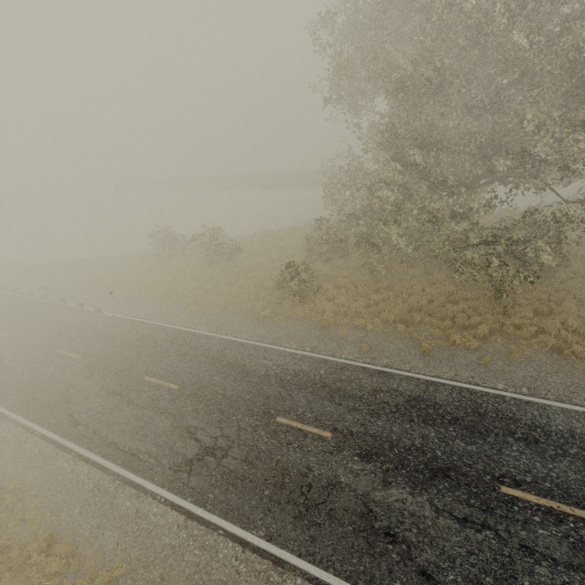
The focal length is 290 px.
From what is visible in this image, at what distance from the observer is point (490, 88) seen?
12.6 m

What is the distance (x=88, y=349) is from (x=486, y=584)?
1969 centimetres

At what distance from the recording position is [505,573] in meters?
7.22

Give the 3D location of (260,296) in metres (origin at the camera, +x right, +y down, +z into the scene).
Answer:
(-2.10, 0.27, 18.95)

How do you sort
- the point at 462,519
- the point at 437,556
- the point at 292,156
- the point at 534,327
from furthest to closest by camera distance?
the point at 292,156 → the point at 534,327 → the point at 462,519 → the point at 437,556

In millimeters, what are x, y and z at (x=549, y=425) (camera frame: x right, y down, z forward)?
(8666, 4479, 9852)

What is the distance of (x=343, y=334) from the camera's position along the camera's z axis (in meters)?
15.0

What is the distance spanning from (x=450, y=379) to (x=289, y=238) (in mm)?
17060

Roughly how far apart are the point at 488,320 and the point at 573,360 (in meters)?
3.24

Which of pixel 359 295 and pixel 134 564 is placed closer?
pixel 134 564

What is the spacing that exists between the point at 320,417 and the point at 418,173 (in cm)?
1101

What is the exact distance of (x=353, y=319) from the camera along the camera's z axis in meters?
16.0

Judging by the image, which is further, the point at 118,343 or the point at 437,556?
the point at 118,343

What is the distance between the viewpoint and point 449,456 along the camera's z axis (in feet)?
31.2

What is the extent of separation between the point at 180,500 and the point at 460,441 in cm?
958

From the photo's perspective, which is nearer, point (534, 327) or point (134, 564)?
point (134, 564)

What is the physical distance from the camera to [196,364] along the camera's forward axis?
14.7m

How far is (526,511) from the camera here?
8086mm

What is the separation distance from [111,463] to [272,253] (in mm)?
16385

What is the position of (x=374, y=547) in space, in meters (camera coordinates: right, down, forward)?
(2.24, 6.99, 8.01)

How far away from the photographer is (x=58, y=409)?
13781 millimetres

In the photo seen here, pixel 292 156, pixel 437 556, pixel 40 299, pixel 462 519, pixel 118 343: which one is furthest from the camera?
pixel 292 156
